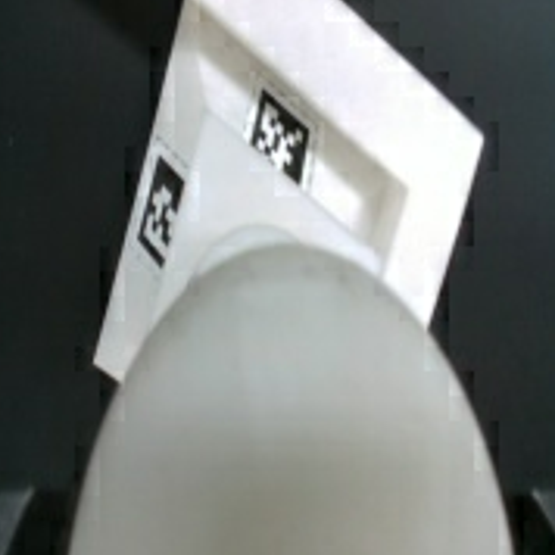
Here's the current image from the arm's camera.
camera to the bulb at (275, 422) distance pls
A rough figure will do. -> 6 centimeters
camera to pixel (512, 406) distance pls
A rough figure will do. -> 23 centimeters
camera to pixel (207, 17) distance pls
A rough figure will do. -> 18 centimeters
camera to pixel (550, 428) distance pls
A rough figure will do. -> 23 centimeters
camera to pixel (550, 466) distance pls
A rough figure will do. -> 23 centimeters
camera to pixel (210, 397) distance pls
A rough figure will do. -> 6 centimeters
